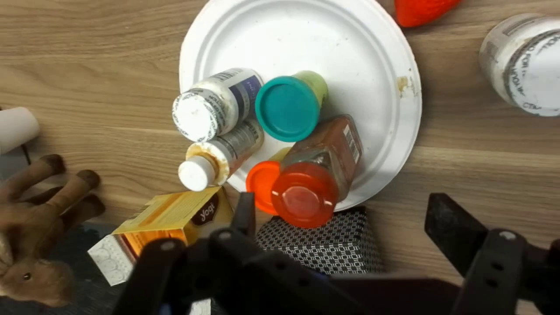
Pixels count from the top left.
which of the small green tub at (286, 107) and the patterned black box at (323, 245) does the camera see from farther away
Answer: the patterned black box
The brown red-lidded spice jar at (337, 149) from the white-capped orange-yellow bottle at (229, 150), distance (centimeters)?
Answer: around 8.9 centimeters
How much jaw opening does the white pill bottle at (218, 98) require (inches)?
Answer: around 1.7 inches
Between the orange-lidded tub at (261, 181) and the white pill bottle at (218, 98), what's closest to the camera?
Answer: the white pill bottle
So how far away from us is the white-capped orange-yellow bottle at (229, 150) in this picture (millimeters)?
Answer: around 264 millimeters
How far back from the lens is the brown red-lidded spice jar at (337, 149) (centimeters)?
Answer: around 23.0 centimeters
